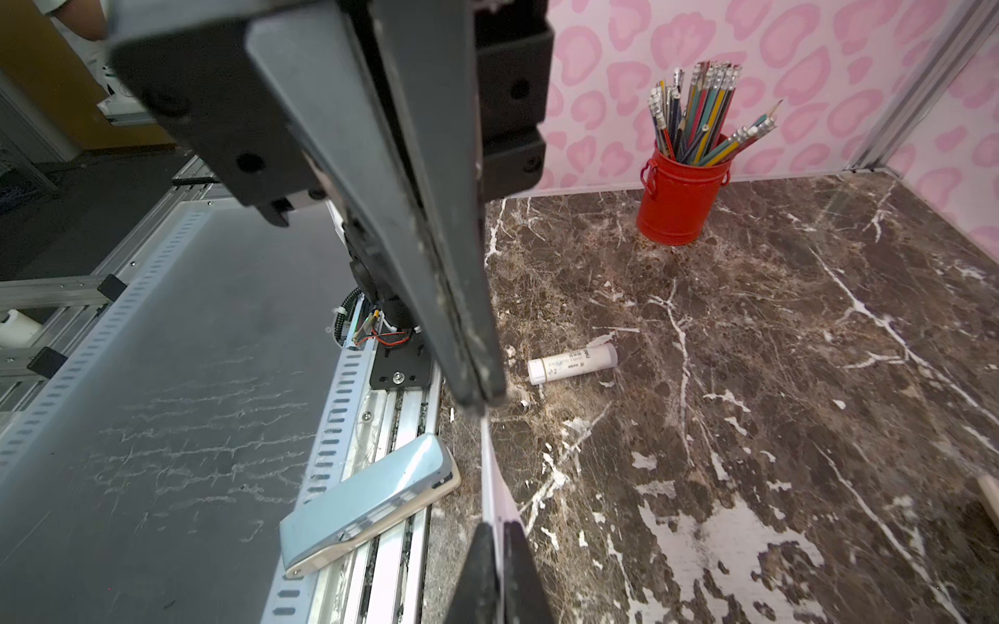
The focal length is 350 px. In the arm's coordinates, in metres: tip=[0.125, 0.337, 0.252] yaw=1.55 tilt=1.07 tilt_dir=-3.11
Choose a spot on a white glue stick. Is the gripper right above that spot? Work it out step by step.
White glue stick: pixel (594, 358)
Going straight down, the gripper lands at: (492, 512)
Error right in the picture ≈ 0.090 m
Error up in the picture ≈ 0.165 m
Picture right, in the arm's axes = (cos(yaw), sin(yaw)) = (cos(1.55), sin(1.55)) = (0.021, 1.000)
Picture up, in the arm's axes = (-sin(yaw), cos(yaw)) = (-1.000, 0.021)
Move = error right * picture right + error up * picture up = 0.090 * (0.021, 1.000) + 0.165 * (-1.000, 0.021) = (-0.163, 0.093) m
Goal = tip + move = (0.125, 0.337) + (-0.163, 0.093) = (-0.038, 0.430) m
Length of the move = sqrt((-0.163)^2 + 0.093^2) = 0.188 m
Lined up (within 0.02 m)? 0.188 >= 0.02, so no
